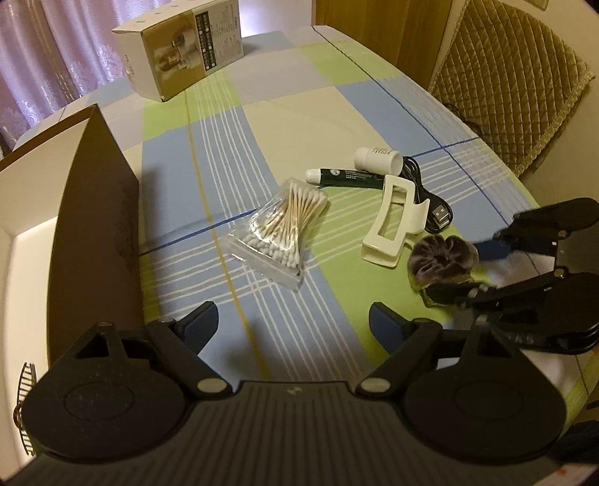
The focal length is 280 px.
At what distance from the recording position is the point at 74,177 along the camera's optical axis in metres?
0.146

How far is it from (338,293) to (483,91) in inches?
30.58

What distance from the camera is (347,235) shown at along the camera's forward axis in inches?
9.95

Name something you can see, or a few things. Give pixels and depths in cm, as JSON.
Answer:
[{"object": "open cardboard box", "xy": [89, 209], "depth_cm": 16.2}]

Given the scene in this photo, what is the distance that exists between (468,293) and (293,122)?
0.911 feet

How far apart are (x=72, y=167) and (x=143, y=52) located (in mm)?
264

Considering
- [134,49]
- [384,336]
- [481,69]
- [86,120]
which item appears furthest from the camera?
[481,69]

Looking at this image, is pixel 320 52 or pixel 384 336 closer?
pixel 384 336

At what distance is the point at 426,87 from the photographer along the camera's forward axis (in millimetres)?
856

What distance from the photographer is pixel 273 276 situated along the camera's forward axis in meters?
0.230

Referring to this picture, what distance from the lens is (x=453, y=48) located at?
1.947 feet

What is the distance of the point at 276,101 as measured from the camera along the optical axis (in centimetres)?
35.7

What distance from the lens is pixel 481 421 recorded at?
0.130ft

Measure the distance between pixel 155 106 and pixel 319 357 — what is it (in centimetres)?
41.8

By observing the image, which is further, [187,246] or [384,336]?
[187,246]

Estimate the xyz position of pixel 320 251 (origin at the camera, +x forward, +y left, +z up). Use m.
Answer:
(0.245, -0.022, -0.012)

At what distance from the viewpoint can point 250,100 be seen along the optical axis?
0.359 m

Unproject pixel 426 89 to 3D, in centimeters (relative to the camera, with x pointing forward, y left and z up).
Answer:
(86.7, -50.1, 56.8)
